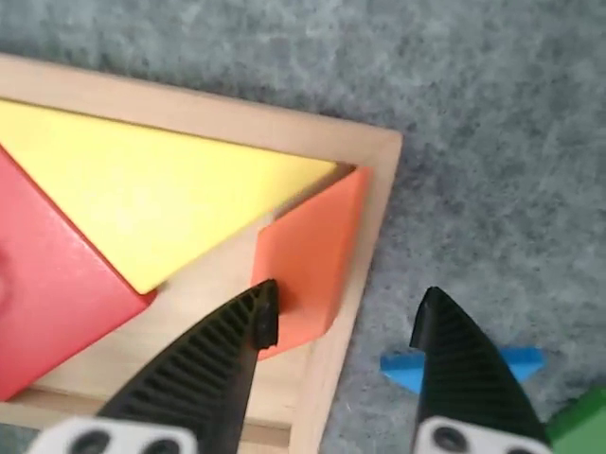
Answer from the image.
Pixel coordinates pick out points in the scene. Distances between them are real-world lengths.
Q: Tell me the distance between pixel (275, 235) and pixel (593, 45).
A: About 9.3 cm.
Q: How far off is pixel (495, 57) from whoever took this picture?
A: About 10.7 cm.
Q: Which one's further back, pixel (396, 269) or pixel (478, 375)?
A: Pixel (396, 269).
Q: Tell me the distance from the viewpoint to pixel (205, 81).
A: About 11.1 cm.
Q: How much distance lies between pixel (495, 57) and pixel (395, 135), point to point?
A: About 3.2 cm.
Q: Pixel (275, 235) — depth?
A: About 11.7 cm.
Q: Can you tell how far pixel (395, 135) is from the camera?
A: About 10.7 cm.
